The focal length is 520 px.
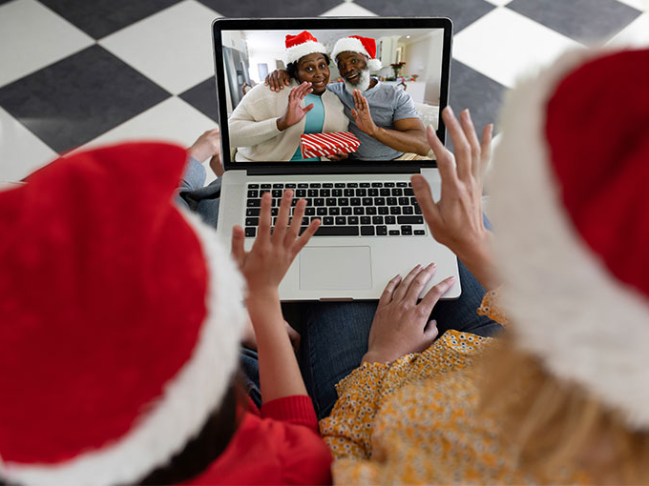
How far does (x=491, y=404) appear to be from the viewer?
0.43m

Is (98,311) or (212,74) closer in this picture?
(98,311)

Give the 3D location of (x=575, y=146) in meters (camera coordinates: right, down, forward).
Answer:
(0.15, -0.06, 0.31)

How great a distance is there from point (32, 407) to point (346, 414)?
1.38ft

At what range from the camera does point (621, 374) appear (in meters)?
0.32

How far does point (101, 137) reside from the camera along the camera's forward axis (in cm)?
151

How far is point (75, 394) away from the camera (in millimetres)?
351

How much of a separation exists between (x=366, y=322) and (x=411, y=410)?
1.13 feet

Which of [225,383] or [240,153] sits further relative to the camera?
[240,153]

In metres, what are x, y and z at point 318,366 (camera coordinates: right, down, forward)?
(-0.01, 0.20, 0.85)

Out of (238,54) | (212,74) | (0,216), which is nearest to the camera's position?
(0,216)

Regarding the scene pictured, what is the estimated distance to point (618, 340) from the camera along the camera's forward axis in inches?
12.3

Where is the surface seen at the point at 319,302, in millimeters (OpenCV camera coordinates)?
(-9, 103, 898)

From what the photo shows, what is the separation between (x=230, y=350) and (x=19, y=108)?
148cm

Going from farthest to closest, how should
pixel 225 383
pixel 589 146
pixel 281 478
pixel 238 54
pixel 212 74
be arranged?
pixel 212 74 → pixel 238 54 → pixel 281 478 → pixel 225 383 → pixel 589 146

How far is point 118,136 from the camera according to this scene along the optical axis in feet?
4.99

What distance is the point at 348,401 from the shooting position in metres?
0.70

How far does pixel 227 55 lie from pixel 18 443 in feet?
2.21

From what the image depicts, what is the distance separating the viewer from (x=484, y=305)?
736 millimetres

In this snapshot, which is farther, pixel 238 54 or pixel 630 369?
pixel 238 54

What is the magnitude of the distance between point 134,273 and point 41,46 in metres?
1.71

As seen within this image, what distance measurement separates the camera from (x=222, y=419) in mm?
469

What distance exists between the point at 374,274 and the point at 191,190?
0.44 metres
